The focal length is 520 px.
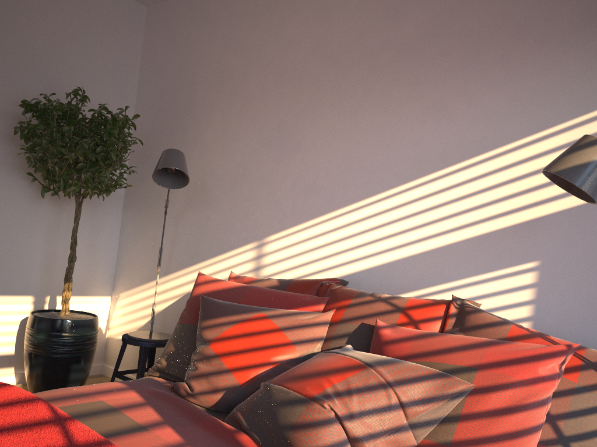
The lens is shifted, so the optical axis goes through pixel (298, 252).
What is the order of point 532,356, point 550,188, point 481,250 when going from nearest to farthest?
point 532,356, point 550,188, point 481,250

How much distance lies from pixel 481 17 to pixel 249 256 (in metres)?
1.79

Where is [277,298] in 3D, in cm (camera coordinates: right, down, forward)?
(-10, 22, 242)

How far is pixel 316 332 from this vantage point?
2175 millimetres

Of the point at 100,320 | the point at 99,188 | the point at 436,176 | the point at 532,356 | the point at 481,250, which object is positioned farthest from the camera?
the point at 100,320

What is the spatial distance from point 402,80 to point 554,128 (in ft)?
2.61

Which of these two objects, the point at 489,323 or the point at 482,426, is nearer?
the point at 482,426

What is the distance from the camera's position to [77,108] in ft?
10.8

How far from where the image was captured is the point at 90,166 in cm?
325

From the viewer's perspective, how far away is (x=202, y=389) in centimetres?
196

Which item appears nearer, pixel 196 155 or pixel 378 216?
pixel 378 216

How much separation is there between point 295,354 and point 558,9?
183cm

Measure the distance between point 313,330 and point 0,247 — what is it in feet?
7.84

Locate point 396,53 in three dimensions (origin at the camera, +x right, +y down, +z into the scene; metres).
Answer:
(0.51, -1.02, 2.66)

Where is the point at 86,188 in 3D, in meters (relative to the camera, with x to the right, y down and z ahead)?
(-1.33, -0.40, 3.23)

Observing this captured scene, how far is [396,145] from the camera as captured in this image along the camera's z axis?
2614mm

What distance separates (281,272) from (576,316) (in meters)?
1.55

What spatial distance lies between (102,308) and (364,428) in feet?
10.0

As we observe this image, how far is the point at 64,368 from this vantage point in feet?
10.6

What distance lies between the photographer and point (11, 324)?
349 centimetres

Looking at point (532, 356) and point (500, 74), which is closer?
point (532, 356)

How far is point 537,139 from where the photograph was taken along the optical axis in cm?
220

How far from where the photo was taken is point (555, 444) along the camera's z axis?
1623 millimetres
